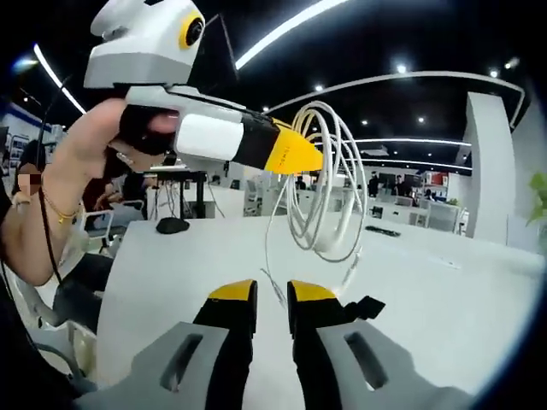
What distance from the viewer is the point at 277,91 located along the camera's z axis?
3.145 meters

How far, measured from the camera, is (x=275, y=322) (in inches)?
6.65

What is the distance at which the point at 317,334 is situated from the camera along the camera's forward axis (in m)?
0.055

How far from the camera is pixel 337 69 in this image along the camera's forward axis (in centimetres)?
212.1

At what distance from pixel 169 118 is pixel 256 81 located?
358.1cm

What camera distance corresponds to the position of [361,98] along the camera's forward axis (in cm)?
278.9

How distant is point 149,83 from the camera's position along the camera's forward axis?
0.066m

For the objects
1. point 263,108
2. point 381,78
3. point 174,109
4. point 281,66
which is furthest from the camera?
point 263,108

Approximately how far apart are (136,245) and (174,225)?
0.456ft

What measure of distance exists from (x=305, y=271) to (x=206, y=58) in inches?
33.12

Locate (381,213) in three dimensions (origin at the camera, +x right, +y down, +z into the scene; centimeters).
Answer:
(150.9, 13.7, 216.2)

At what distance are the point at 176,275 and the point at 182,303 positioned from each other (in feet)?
0.229

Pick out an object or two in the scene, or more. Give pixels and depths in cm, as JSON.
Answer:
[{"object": "black Velcro strap", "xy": [369, 306], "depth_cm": 18.6}, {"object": "desk", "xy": [188, 264], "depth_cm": 27.6}]

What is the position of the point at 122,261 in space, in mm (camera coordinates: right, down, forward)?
(-259, 100, 221)

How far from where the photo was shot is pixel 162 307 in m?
0.156

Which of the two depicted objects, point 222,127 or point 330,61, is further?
point 330,61

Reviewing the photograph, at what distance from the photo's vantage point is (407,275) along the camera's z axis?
10.53 inches

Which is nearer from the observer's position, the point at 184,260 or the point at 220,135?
the point at 220,135
